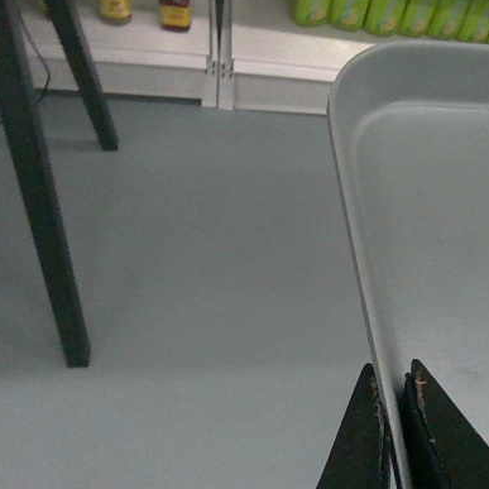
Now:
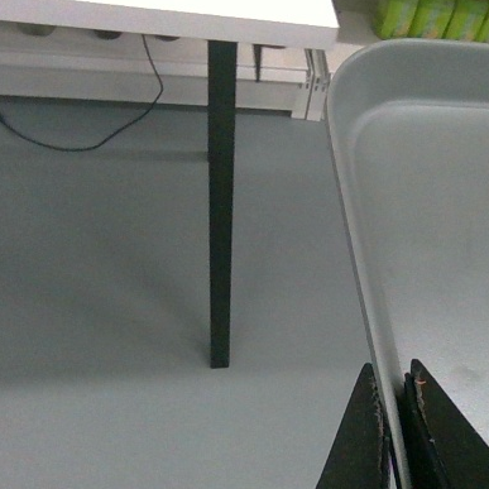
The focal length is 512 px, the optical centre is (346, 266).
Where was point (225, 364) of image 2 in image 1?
[83, 363]
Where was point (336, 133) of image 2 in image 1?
moved
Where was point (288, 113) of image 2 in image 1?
[197, 101]
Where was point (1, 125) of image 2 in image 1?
out of view
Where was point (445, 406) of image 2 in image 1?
on the gripper
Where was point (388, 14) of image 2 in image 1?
out of view
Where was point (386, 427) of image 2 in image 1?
on the gripper
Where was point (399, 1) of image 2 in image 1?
out of view
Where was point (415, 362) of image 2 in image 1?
on the gripper
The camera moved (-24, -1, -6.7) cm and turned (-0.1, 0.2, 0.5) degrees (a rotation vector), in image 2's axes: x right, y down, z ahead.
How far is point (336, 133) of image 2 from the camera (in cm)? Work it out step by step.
In image 1: it moved, so can't triangulate
Depth ~ 12.7 cm
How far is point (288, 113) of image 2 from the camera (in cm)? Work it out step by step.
In image 1: (197, 101)
Lens distortion: small
Without the rotation = (197, 101) rotated by (0.1, -0.2, -0.5) degrees = (194, 101)
Parallax in x = 194 - 288 = -94 px
Pixels from centre = 194 - 346 = -152 px
Depth = (focal length * move right - pixels from centre * move ahead) / parallax = (512 * (-24) - (-152) * (-6.7)) / (-94) = (-12288 - 1018.4) / (-94) = -13306.4 / (-94) = 141.6 cm
